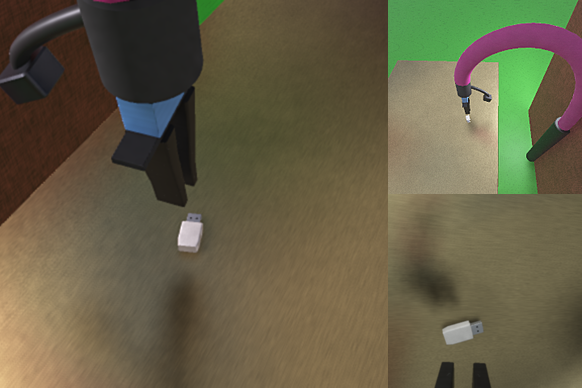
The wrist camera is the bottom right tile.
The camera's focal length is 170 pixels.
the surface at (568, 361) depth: 24.1 cm
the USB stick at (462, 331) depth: 16.2 cm
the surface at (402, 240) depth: 12.8 cm
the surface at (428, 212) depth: 12.8 cm
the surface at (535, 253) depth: 16.6 cm
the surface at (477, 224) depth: 14.2 cm
